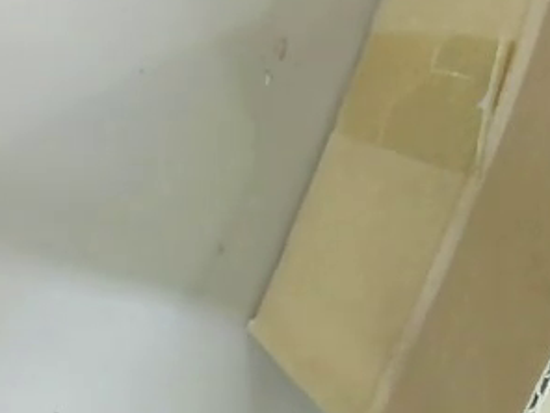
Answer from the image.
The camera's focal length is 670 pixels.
Judging by eye, the spot at pixel <39, 300> is 265 mm from the camera.
From the viewpoint of this photo, the spot at pixel <240, 47> is 274 mm away.
The range from the camera to the spot at pixel <259, 54> is 279 mm.
The camera is separated from the spot at pixel <157, 0> by 255 mm.
